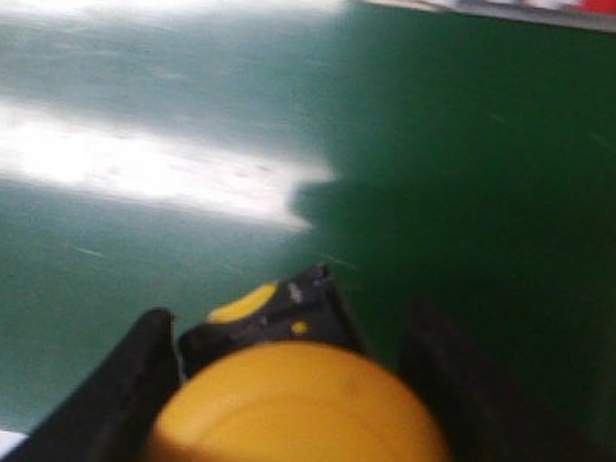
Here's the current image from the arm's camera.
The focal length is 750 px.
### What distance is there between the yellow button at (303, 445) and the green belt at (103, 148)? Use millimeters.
Just about 169 mm.

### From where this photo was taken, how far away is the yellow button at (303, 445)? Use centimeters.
8.2 cm, roughly.

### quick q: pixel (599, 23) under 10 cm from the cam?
No.

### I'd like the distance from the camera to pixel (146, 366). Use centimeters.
I'd estimate 9.5 cm.

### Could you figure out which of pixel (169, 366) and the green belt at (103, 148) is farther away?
The green belt at (103, 148) is deeper.

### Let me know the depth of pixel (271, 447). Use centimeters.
8.2 cm or so.

